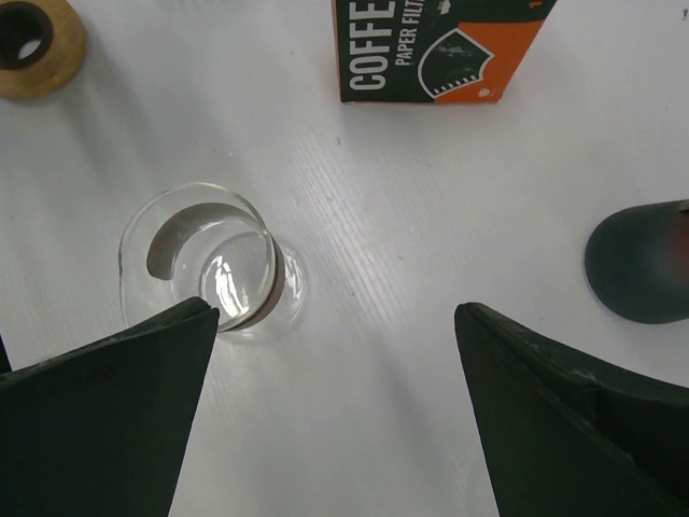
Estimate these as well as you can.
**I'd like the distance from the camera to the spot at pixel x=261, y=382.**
31.2 centimeters

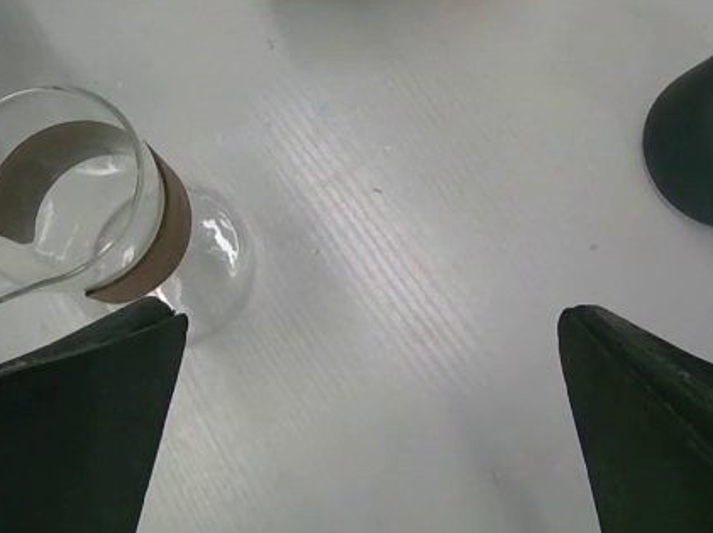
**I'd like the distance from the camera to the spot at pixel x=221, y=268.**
35.0 centimeters

